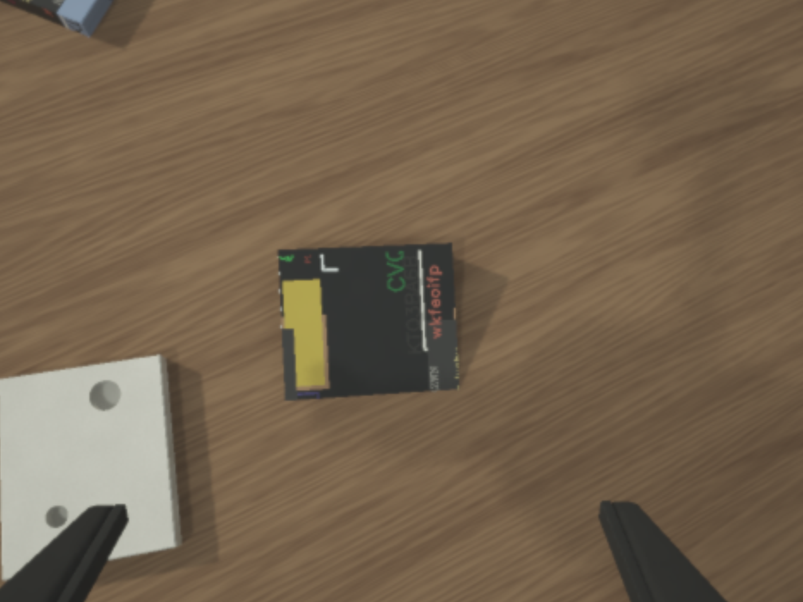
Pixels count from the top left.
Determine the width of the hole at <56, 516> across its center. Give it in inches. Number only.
0.3

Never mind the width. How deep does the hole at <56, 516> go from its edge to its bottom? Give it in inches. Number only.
0.2

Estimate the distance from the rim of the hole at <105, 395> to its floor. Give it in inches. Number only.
0.2

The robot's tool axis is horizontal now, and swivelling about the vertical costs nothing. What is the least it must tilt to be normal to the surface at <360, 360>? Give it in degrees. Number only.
75

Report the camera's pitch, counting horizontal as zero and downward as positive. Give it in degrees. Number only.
75

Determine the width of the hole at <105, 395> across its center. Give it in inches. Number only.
0.4

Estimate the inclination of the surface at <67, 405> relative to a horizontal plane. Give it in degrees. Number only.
0

